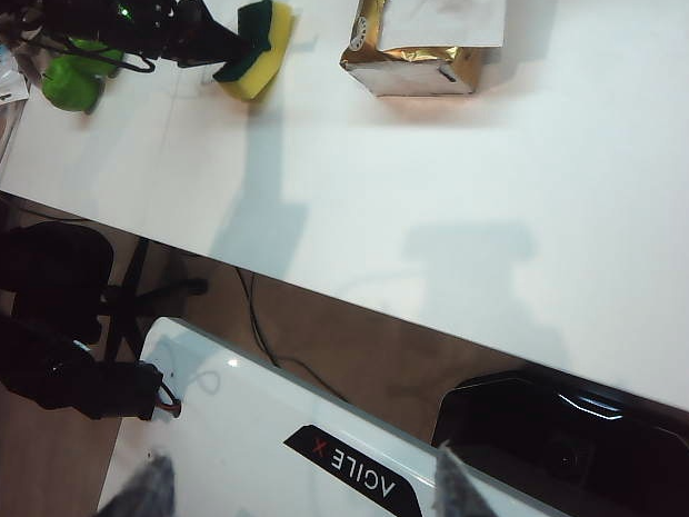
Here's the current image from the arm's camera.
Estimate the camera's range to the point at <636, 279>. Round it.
11 in
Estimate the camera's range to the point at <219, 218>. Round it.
22 in
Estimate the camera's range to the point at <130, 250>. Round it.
91 in
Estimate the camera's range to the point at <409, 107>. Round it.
16 in
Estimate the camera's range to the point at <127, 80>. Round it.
31 in
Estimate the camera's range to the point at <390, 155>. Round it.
17 in
